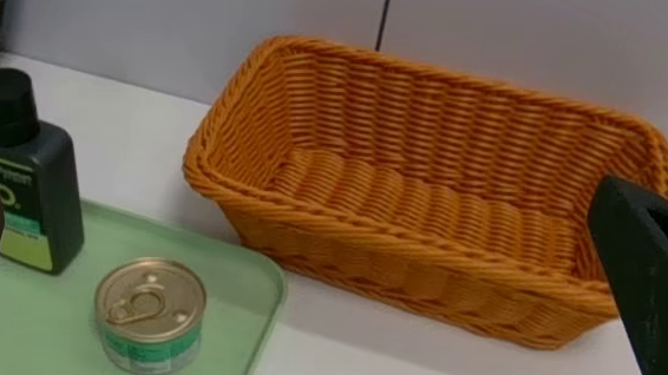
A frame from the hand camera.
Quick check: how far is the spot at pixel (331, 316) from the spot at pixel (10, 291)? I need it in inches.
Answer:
about 8.3in
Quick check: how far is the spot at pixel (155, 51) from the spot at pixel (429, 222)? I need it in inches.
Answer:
about 10.6in
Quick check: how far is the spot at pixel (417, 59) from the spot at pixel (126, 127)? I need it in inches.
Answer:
about 9.4in
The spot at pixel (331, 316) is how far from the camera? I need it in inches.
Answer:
about 19.9in
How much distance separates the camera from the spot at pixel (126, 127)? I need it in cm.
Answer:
about 62.6cm
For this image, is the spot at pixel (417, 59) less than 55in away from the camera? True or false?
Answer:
true
